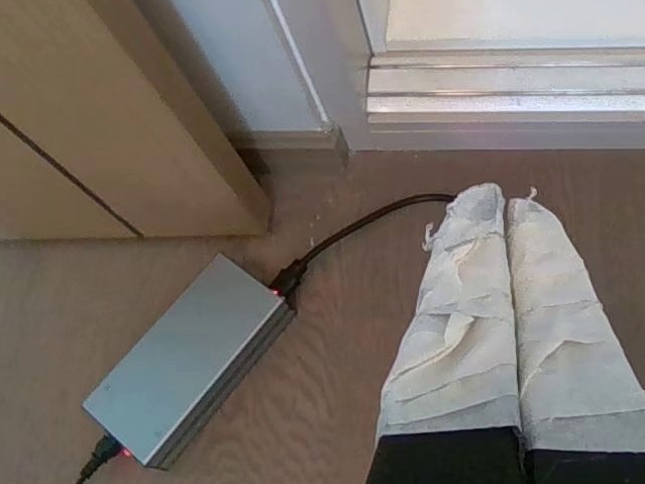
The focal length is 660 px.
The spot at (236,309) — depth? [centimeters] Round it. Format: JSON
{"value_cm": 72}

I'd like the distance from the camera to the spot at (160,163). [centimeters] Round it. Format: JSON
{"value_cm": 65}

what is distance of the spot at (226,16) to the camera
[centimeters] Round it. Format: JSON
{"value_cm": 62}

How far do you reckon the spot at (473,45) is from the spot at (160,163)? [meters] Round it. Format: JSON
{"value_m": 0.39}

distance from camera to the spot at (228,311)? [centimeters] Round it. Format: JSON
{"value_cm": 73}

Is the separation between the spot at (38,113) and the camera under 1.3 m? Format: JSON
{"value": true}

